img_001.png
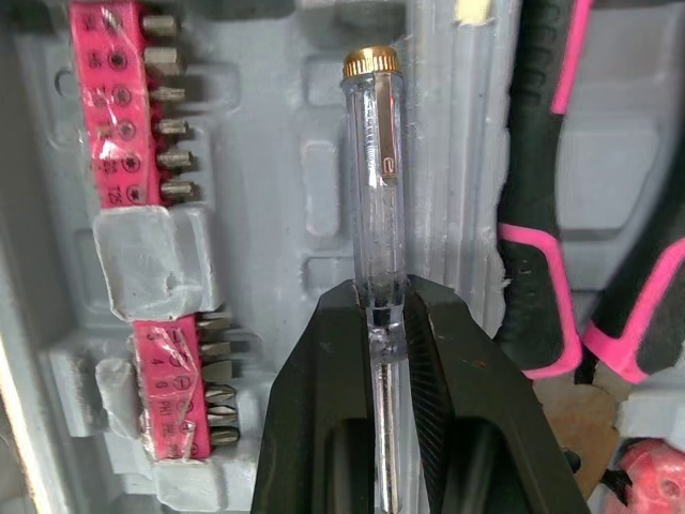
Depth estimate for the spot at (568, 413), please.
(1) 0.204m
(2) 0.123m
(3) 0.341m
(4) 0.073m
2

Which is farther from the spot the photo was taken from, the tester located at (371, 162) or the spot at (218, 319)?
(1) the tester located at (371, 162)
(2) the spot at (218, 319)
2

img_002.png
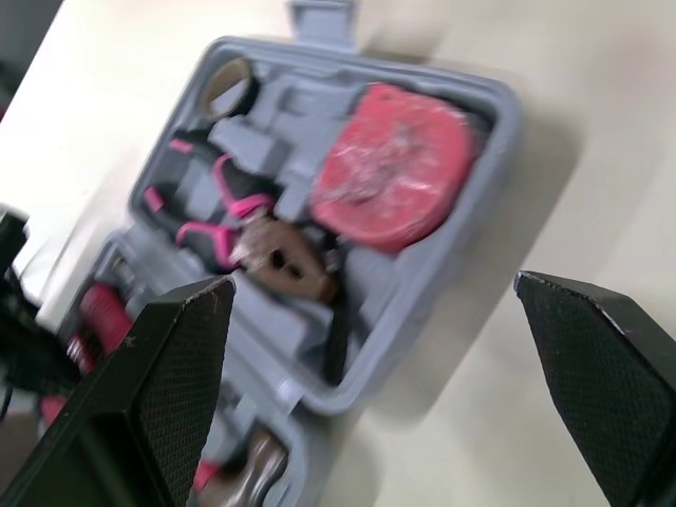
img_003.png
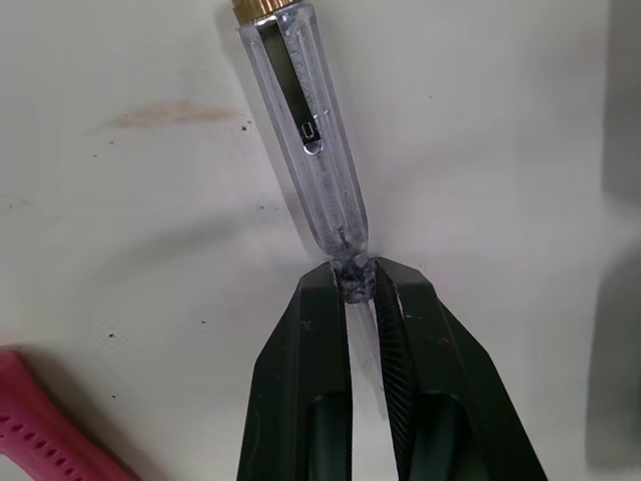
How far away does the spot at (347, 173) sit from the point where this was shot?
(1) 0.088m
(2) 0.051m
1

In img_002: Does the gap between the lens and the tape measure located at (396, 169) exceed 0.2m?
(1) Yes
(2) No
2

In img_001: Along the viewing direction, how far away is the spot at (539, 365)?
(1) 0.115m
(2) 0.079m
1

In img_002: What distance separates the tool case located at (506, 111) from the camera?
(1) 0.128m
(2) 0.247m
1

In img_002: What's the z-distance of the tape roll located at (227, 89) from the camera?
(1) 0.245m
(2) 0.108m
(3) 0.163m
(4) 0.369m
1

